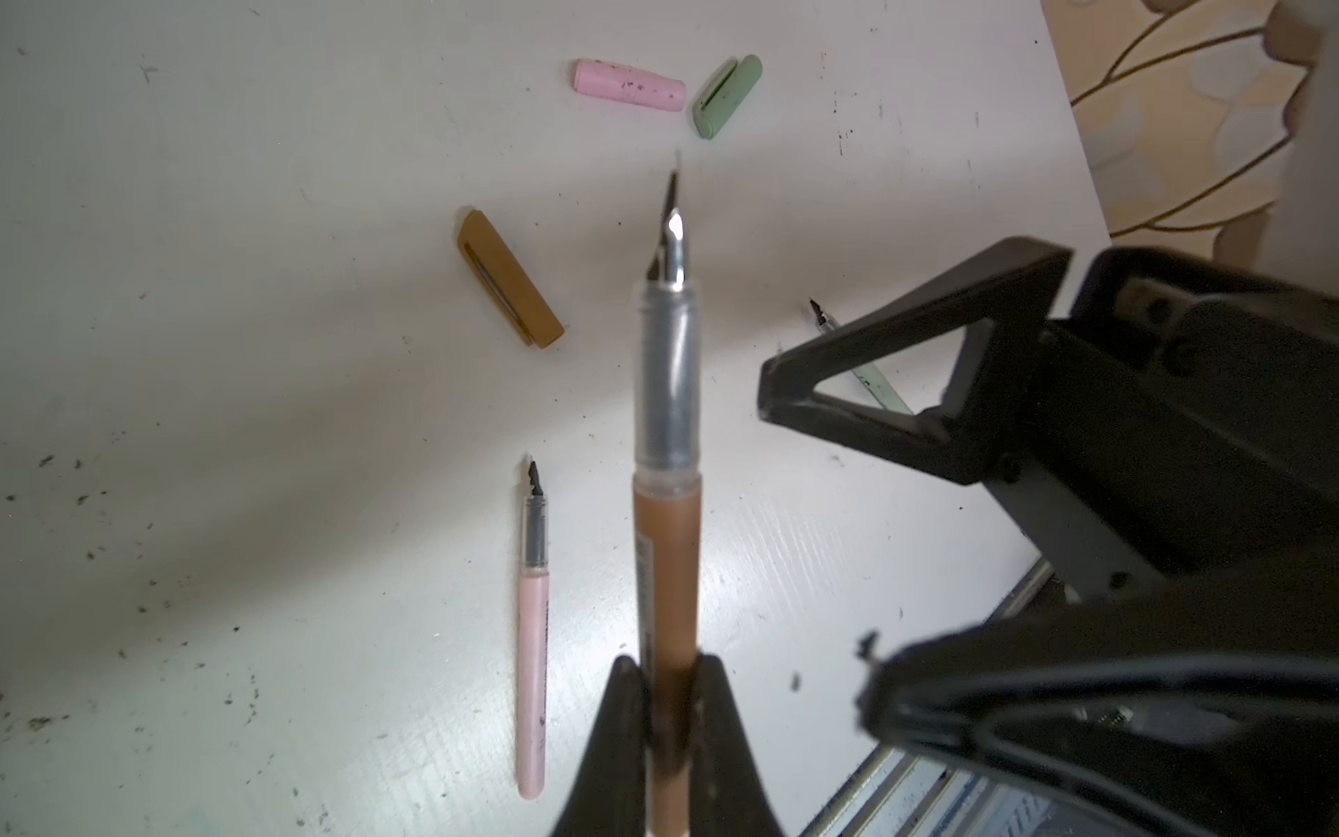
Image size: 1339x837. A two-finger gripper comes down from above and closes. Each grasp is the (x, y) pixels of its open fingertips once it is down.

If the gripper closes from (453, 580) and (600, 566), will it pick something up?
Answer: Yes

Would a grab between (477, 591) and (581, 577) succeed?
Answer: Yes

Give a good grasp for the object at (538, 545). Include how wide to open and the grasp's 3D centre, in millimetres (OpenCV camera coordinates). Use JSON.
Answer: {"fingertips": [[490, 634], [570, 620]], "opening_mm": 33, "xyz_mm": [-57, 81, 193]}

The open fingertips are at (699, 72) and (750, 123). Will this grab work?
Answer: Yes

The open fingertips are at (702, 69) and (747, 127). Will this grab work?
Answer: Yes

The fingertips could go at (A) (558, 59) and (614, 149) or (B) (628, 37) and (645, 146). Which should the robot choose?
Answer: B

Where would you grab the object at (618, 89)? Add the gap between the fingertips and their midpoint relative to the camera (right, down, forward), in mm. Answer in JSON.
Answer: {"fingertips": [[623, 54], [633, 125]], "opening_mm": 35, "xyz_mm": [-21, -156, 237]}

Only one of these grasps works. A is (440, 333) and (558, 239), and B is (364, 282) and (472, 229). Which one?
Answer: A

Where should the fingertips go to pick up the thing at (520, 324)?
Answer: [[467, 312], [542, 264]]

